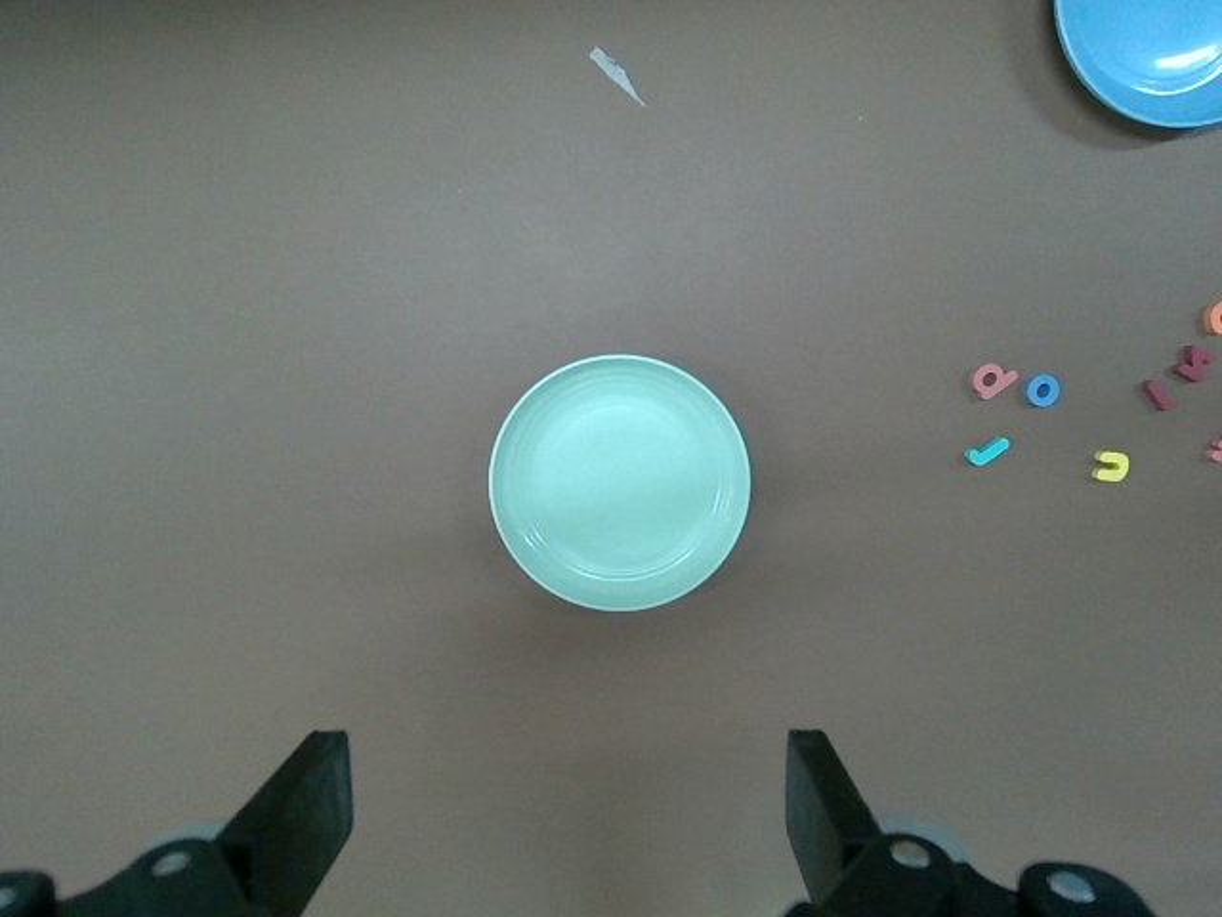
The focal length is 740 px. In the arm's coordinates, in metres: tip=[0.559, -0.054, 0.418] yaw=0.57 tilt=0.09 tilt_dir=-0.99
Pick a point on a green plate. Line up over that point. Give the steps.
Green plate: pixel (621, 472)
Spot straight below the gripper: (603, 449)
Gap right in the image ≈ 0.014 m
Gap up in the image ≈ -0.019 m
Image right, in the arm's axes = (cos(yaw), sin(yaw)) = (cos(0.57), sin(0.57)) = (0.842, 0.540)
Image up, in the arm's axes = (-sin(yaw), cos(yaw)) = (-0.540, 0.842)
Move = gap right × image right + gap up × image up = 0.014 × (0.842, 0.540) + (-0.019) × (-0.540, 0.842) = (0.022, -0.008) m
Goal = tip + move = (0.559, -0.054) + (0.022, -0.008) = (0.581, -0.062) m
Length of the move = √(0.022² + (-0.008)²) = 0.023 m
Already lined up (within 0.02 m)? 0.023 ≥ 0.02, so no
